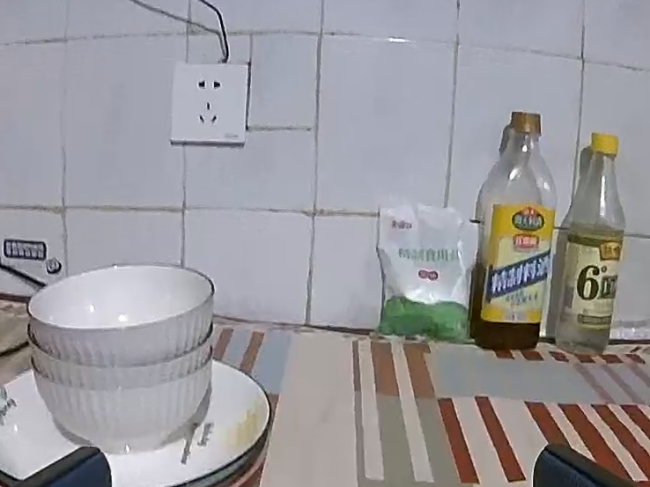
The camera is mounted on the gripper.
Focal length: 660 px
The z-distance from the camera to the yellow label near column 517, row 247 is 68.3 centimeters.
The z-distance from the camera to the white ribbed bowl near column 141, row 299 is 44.6 centimeters.
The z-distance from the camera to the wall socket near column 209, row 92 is 70.9 centimeters.
